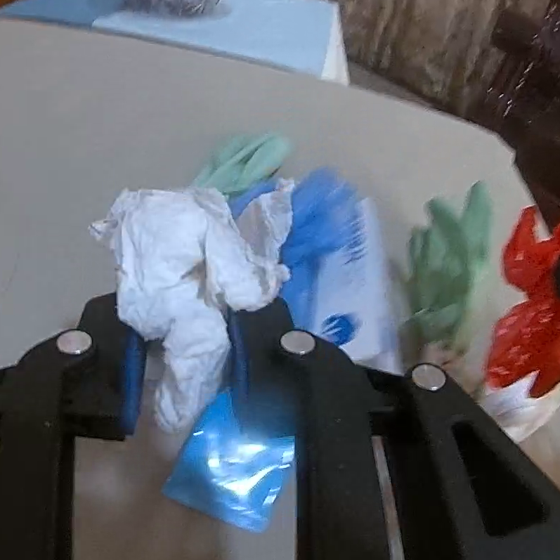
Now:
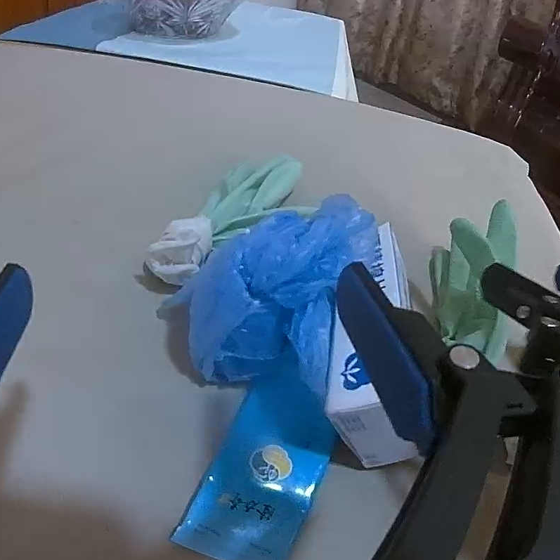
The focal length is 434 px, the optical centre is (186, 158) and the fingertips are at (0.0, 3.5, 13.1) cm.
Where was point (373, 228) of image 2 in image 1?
[354, 200]
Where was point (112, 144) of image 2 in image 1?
[106, 118]
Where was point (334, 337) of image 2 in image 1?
[313, 300]
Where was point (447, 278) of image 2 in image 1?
[426, 255]
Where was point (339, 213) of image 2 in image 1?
[323, 183]
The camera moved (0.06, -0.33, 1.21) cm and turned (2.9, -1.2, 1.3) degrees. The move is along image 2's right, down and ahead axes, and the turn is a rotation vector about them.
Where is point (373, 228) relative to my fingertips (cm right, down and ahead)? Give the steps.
In image 1: (354, 200)
Lens distortion: too large to triangulate
Estimated depth ~ 16.9 cm
Right of the camera ~ 7.9 cm
Down from the camera ~ 3.0 cm
Offset = (right, down, depth) - fingertips = (7.9, 3.0, 16.9) - (0.0, 3.5, 13.1) = (7.9, -0.5, 3.8) cm
Is that point where the fingertips would close? no
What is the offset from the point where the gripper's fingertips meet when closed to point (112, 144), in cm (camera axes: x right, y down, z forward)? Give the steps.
In image 1: (106, 118)
Lens distortion: small
Without the rotation = (106, 118) rotated by (-2.9, 1.2, -1.3) degrees = (115, 142)
Disparity in x = 115 - 112 = 3 px, too small to triangulate
Estimated depth ~ 38.0 cm
Right of the camera = (x - centre x) * depth / focal length = (112 - 186) * 38.0 / 434 = -6.5 cm
Down from the camera = (y - centre y) * depth / focal length = (144 - 158) * 38.0 / 434 = -1.2 cm
Offset = (right, down, depth) - fingertips = (-6.5, -1.2, 38.0) - (0.0, 3.5, 13.1) = (-6.5, -4.7, 24.9) cm
Is that point where the fingertips would close? no
